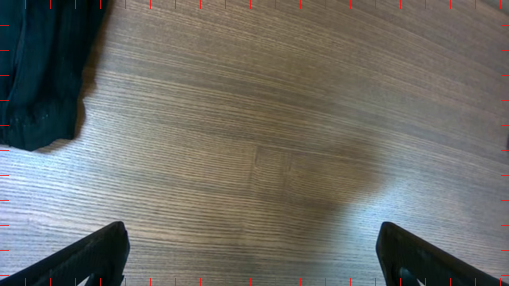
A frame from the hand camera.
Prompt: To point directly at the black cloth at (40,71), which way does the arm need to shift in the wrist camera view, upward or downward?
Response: up

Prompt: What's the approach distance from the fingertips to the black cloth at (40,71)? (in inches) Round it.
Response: 4

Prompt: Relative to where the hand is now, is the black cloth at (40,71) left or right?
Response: left

